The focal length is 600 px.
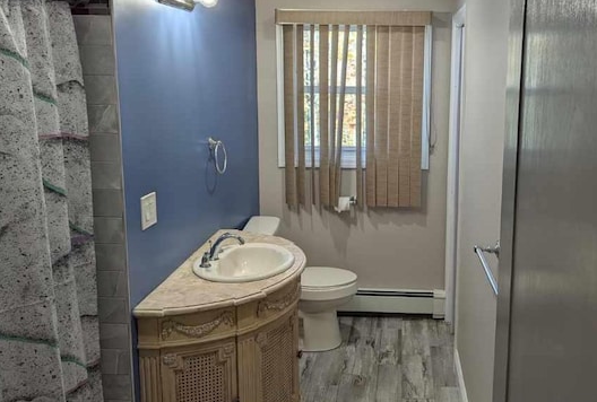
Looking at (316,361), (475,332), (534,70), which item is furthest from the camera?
(316,361)

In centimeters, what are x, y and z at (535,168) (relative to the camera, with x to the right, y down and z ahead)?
(43, -6, 106)

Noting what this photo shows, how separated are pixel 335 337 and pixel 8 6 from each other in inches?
103

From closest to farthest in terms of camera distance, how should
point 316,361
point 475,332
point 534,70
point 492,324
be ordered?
point 534,70 → point 492,324 → point 475,332 → point 316,361

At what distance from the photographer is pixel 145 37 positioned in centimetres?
219

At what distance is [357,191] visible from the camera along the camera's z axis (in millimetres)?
3935

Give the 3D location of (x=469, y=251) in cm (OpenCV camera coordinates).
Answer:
(83, 24, 287)

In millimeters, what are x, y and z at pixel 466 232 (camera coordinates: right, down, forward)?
(844, 156, 2979)

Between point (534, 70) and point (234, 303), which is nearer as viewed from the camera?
point (534, 70)

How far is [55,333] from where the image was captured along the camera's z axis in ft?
5.93

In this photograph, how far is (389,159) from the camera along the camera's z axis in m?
3.85

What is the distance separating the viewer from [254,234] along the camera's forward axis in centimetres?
310

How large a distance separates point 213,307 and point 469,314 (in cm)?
130

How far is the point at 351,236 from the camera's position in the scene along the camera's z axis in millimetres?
4052

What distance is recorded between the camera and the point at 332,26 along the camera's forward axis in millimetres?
3702

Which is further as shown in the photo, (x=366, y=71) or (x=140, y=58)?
(x=366, y=71)

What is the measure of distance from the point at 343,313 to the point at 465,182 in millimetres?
1511

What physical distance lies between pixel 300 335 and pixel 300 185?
3.18 feet

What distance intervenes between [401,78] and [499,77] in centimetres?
168

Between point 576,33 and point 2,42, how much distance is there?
55.6 inches

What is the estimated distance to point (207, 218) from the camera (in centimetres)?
295

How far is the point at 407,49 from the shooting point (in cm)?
368

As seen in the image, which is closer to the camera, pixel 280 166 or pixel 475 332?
pixel 475 332
